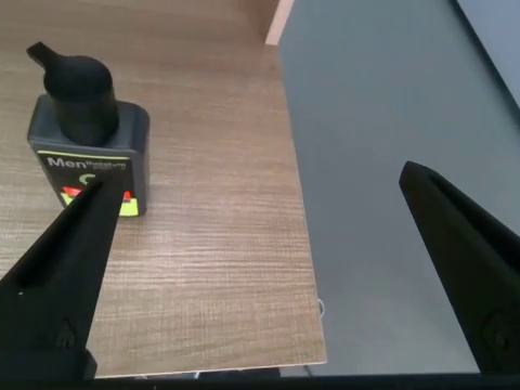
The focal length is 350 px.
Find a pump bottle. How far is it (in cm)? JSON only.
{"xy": [88, 137], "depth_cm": 18.1}
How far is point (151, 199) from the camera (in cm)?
29.5
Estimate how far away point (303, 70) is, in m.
1.355
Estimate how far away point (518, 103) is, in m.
1.429
